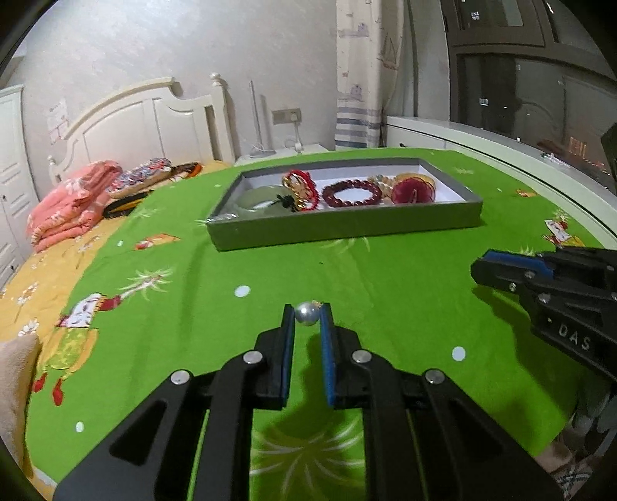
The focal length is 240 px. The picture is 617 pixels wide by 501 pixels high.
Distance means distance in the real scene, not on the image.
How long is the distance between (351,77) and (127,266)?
121.0 centimetres

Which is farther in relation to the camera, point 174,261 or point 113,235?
point 113,235

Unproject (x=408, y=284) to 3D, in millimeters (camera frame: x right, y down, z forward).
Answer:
(77, 24, 170)

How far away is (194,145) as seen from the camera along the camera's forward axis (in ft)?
4.00

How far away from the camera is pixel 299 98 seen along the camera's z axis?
120.9 cm

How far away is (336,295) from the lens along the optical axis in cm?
17.0

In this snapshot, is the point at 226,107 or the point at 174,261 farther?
the point at 226,107

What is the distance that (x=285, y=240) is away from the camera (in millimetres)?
224

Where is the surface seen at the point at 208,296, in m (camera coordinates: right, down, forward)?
(-0.080, 0.035, 0.180)

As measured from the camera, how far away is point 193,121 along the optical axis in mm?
1128

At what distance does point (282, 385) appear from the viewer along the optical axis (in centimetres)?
6.4

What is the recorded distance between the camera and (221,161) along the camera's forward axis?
1.28 meters

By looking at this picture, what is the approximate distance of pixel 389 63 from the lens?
70.6 cm

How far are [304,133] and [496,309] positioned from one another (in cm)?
145.1

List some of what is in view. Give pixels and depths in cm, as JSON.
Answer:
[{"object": "round silver-grey pearl earring", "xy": [307, 314], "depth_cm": 11.6}, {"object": "green cartoon-print cloth", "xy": [385, 278], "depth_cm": 17.8}]

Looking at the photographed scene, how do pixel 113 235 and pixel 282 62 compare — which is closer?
pixel 113 235

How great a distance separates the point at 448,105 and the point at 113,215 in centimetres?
177.4

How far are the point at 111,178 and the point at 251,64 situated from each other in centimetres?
108.2
